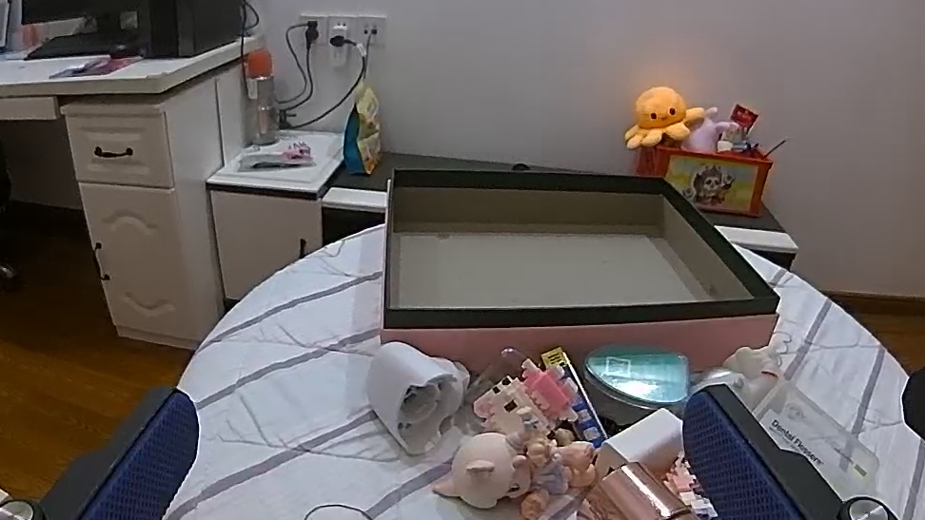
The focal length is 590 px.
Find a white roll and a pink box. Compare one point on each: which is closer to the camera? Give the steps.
White roll: at (414, 394), depth ≈ 33.3 cm
Pink box: at (531, 261), depth ≈ 51.7 cm
Comparison: 33.3 < 51.7
Answer: white roll
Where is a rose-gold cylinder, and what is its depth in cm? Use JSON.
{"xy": [631, 515], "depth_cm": 23.7}
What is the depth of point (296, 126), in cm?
168.3
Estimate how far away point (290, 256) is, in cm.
144.0
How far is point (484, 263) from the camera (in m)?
0.510
